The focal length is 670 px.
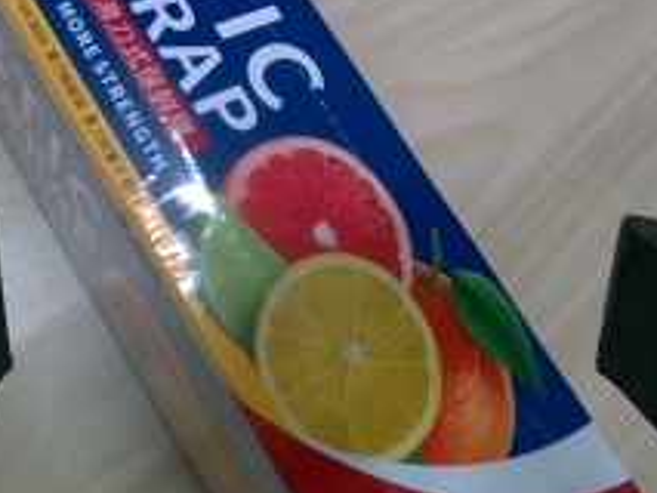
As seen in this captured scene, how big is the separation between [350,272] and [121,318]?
47 mm

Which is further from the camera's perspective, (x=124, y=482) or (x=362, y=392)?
(x=124, y=482)

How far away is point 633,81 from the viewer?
0.223 meters

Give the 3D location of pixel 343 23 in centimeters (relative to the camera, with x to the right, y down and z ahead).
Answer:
(0.4, -6.2, 18.3)

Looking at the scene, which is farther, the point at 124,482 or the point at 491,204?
the point at 491,204

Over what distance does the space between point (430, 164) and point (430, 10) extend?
4.9cm

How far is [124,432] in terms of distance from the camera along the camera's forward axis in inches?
5.33

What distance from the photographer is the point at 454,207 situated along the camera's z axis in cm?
18.2

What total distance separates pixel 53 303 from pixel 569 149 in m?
0.150

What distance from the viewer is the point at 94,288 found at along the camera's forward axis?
5.16 inches

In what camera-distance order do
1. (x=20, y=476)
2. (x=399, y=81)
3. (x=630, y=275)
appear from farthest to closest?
1. (x=399, y=81)
2. (x=20, y=476)
3. (x=630, y=275)

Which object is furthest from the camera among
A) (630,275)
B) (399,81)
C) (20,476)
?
(399,81)

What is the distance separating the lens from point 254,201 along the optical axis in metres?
0.101

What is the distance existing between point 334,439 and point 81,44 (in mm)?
69

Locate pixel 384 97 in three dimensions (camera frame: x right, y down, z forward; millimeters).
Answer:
(14, -40, 182)

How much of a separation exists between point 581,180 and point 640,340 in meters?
0.118

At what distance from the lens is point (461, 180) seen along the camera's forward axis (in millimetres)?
186

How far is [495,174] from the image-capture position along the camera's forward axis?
0.625ft

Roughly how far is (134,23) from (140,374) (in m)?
0.070

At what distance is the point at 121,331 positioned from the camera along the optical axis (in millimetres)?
129

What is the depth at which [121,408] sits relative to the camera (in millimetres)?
136

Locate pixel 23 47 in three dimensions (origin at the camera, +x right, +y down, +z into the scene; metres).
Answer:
(-0.047, -0.031, 0.096)

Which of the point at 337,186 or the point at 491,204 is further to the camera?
the point at 491,204
